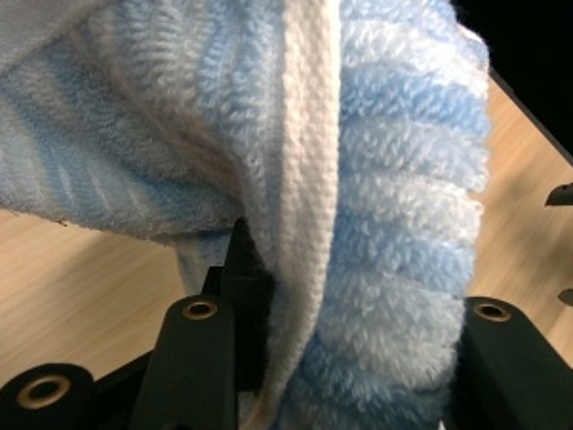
**Question:** From the camera, how far is the terry cloth near 375,181?
**Answer:** Maybe 0.06 metres.

